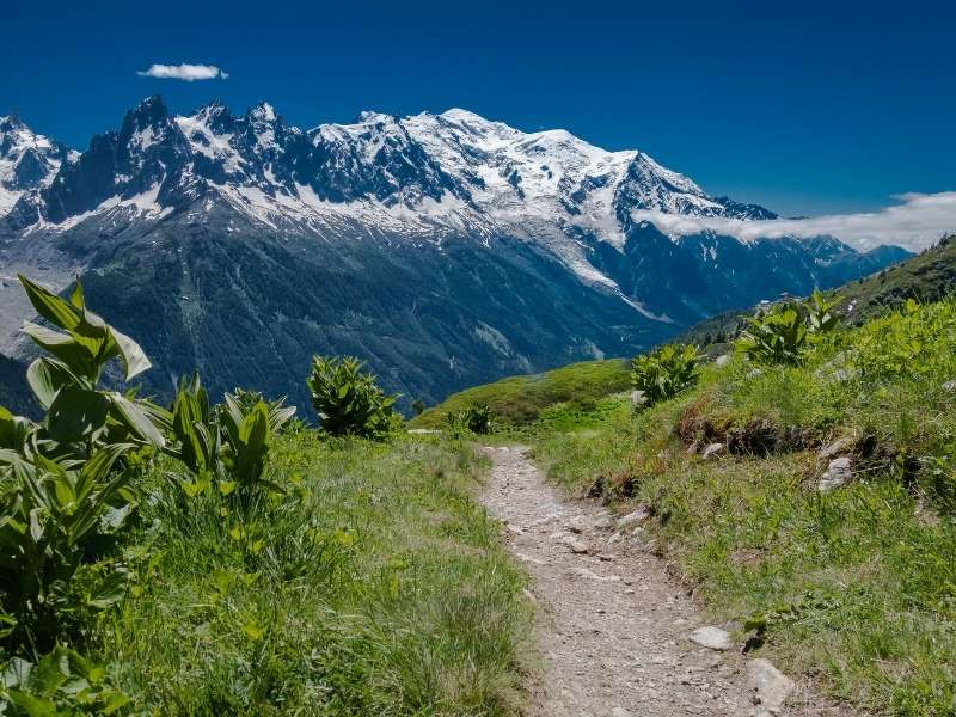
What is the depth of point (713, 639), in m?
6.23
